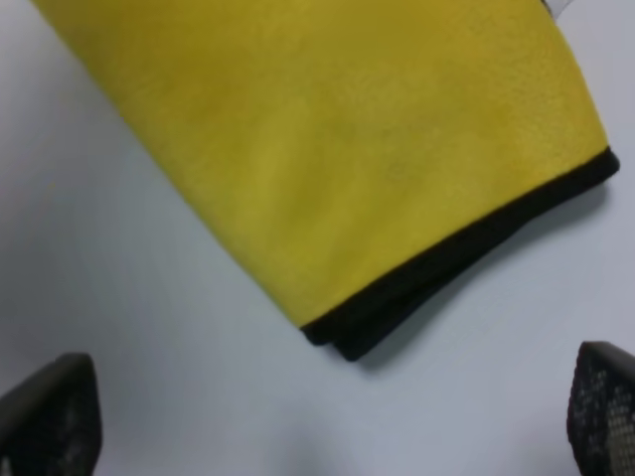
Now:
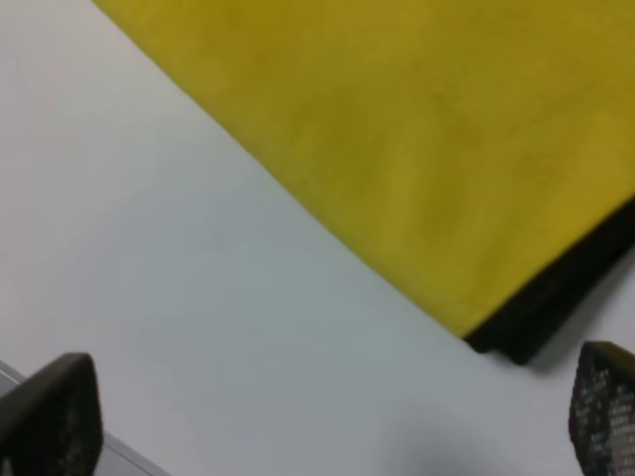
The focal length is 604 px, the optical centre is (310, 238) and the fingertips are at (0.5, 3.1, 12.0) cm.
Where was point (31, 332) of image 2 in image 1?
out of view
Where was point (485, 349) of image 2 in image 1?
[321, 342]
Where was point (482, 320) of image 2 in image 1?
[324, 313]
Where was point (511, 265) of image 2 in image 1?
[358, 266]
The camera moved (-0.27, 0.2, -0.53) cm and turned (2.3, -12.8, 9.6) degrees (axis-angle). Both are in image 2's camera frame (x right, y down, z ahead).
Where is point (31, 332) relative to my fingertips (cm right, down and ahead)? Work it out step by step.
Match in image 1: out of view, so can't triangulate
Estimated depth ≈ 28.4 cm
Right of the camera ≈ -12.9 cm
Down from the camera ≈ 4.3 cm
From the fingertips = (right, down, depth) - fingertips = (-12.9, 4.3, 28.4) - (0.5, 3.1, 12.0) = (-13.4, 1.2, 16.4) cm
Between the fingers? no
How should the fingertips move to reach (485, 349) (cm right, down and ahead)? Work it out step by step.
Match in image 1: (321, 342)
Lens distortion: small
Without the rotation = (321, 342) rotated by (-2.3, 12.8, -9.6) degrees = (479, 356)
Disparity in y = 356 - 349 = 7 px, too small to triangulate
Estimated depth ≈ 21.4 cm
Right of the camera = (x - centre x) × depth / focal length = (485 - 310) × 21.4 / 604 = 6.2 cm
Down from the camera = (y - centre y) × depth / focal length = (349 - 238) × 21.4 / 604 = 3.9 cm
From the fingertips = (right, down, depth) - fingertips = (6.2, 3.9, 21.4) - (0.5, 3.1, 12.0) = (5.7, 0.8, 9.4) cm
Between the fingers? no
